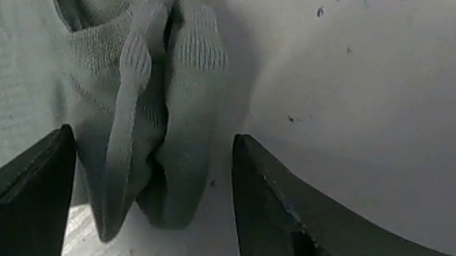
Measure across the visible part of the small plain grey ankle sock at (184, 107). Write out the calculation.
Actual size ≈ 1.4 cm
Endpoints: (166, 104), (217, 114)
Size in pixels = √((217 - 166)² + (114 - 104)²) = 52 px
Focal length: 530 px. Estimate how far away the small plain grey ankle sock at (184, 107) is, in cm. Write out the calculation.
Depth = focal length × actual size / size in pixels = 530 × 1.4 / 52 = 14.3 cm
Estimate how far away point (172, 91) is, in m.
0.136
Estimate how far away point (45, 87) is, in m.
0.160
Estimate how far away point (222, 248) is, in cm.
15.5
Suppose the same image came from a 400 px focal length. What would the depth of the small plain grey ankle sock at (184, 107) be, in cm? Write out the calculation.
Depth = focal length × actual size / size in pixels = 400 × 1.4 / 52 = 10.8 cm
